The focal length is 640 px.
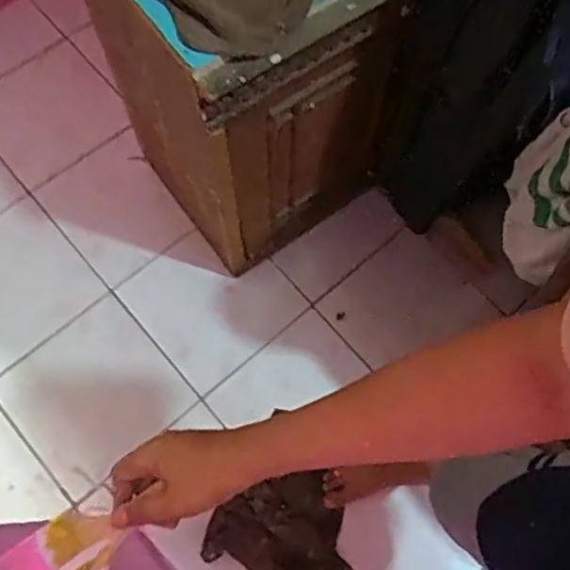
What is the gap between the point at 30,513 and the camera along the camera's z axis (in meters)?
1.214

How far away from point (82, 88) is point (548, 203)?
4.425 feet

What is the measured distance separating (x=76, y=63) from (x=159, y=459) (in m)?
1.408

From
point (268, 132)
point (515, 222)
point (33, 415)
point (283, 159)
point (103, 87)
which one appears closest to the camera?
point (515, 222)

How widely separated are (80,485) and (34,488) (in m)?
0.083

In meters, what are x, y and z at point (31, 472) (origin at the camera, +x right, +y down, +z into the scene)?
(-0.475, 0.351, 1.249)

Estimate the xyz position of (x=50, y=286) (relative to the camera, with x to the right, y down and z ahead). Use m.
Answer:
(-0.479, 0.002, 1.347)

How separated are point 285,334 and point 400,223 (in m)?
0.333

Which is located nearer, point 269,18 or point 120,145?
point 269,18

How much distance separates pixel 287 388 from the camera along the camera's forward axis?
130.3 cm

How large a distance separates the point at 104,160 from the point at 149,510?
3.584 ft

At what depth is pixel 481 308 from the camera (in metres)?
1.344

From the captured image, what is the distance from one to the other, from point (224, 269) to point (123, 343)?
0.855 ft

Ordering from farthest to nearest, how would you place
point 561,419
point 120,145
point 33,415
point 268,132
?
point 120,145, point 33,415, point 268,132, point 561,419

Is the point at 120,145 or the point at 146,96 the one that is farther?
the point at 120,145

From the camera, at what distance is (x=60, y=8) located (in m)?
1.551

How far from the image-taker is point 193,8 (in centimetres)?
73.8

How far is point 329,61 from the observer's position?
87.8cm

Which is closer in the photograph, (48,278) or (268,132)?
(268,132)

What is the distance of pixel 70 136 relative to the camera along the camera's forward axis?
1818mm

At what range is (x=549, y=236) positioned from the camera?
791mm

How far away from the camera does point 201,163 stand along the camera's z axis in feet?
3.607

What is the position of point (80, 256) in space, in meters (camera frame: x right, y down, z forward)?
(-0.427, -0.061, 1.371)
